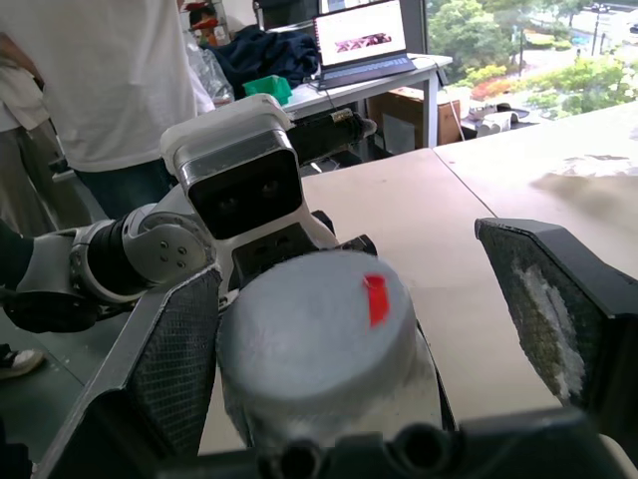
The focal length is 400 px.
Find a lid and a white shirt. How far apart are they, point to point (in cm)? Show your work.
Lid: at (317, 330), depth ≈ 8.5 cm
White shirt: at (111, 70), depth ≈ 91.8 cm
Gap in the image plane ≈ 63.6 cm
Depth gap = 91.8 - 8.5 = 83.3 cm
Total distance = sqrt(gap in the image plane^2 + depth gap^2) = sqrt(63.6^2 + 83.3^2) = 104.8 cm
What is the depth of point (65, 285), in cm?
27.1
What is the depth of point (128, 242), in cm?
25.5
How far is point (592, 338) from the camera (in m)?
0.060
